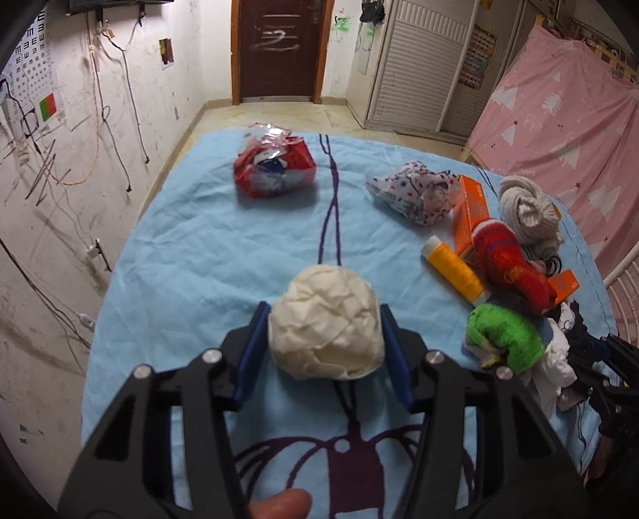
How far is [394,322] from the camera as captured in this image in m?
0.101

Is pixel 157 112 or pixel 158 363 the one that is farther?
pixel 157 112

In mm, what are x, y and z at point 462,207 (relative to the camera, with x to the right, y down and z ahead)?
(119, -43, 178)

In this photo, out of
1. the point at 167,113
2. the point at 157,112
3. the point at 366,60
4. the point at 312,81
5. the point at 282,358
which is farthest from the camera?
the point at 312,81

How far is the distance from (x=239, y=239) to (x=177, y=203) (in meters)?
0.065

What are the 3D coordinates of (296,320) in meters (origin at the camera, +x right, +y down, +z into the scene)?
(-0.009, 0.023, 0.090)

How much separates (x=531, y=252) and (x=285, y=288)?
24.4cm

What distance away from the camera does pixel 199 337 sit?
0.112 metres

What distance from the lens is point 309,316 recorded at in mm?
90

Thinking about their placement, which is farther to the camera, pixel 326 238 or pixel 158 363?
pixel 326 238

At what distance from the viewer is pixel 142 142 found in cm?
93.9

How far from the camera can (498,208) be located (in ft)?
0.702

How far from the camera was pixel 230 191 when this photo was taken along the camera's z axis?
17.6 centimetres

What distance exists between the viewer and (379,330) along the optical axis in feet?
0.312

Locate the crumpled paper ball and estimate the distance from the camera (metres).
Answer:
(325,321), 0.089 metres

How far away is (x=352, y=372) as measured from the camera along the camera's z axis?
0.288 ft

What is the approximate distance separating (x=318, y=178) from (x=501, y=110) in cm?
180.8

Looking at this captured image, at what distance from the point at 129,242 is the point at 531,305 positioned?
250 millimetres
